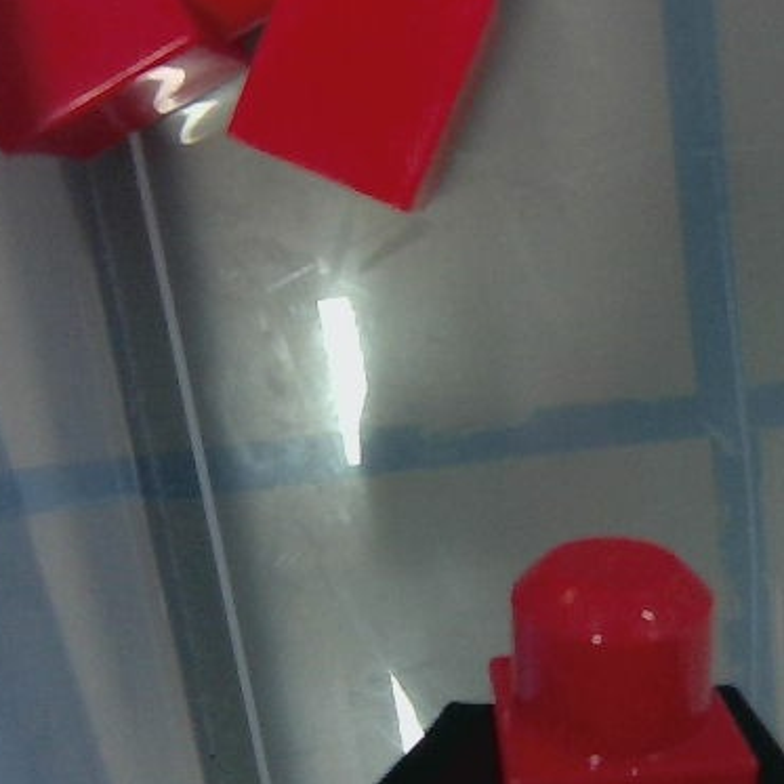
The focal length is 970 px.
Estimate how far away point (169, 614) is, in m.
0.207
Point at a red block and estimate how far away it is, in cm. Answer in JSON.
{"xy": [629, 768], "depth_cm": 12.3}
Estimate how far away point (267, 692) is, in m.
0.212
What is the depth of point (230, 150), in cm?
18.9
